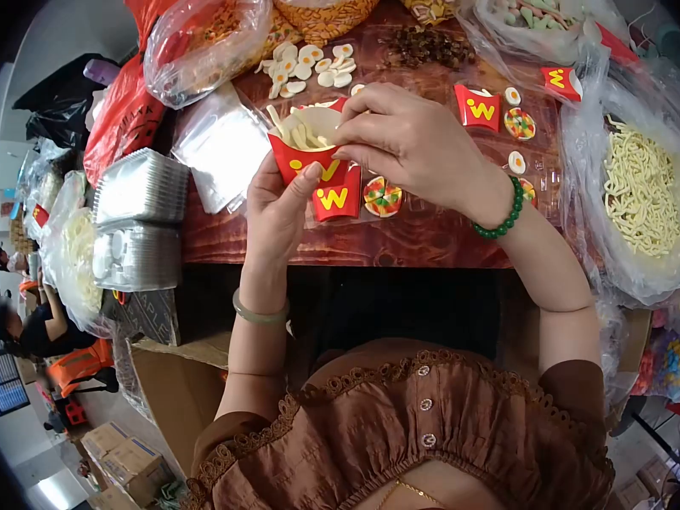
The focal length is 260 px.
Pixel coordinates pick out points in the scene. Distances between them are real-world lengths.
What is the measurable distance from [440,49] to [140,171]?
21.88 inches

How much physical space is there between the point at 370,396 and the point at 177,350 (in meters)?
0.474

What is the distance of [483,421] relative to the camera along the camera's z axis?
0.164 meters

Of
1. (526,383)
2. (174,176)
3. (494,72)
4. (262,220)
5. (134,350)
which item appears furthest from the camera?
(134,350)

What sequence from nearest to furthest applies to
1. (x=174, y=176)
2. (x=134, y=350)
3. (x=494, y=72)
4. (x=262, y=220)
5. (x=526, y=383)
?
(x=526, y=383), (x=262, y=220), (x=494, y=72), (x=174, y=176), (x=134, y=350)

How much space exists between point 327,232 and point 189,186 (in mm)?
314

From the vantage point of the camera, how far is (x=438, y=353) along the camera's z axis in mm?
223

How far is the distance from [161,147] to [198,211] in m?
0.594

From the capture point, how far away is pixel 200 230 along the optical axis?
1.499 feet

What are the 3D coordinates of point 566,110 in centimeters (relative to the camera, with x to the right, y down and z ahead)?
(38.7, -25.7, 26.7)

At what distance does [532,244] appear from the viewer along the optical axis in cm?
18.1

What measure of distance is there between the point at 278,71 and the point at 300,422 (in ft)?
1.710

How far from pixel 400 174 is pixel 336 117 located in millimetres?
81

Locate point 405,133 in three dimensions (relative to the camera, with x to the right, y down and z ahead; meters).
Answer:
(0.041, -0.078, 0.149)

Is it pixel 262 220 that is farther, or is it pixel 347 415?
pixel 262 220

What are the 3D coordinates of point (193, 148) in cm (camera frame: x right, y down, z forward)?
(-30.0, -21.6, 43.6)

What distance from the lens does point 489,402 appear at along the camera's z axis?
6.94 inches

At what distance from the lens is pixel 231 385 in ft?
0.959

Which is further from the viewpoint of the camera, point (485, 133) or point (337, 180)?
point (485, 133)

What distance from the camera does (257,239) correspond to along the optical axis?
0.794ft

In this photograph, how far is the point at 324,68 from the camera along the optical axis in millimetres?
375

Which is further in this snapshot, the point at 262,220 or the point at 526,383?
the point at 262,220

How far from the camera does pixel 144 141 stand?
43.9 centimetres
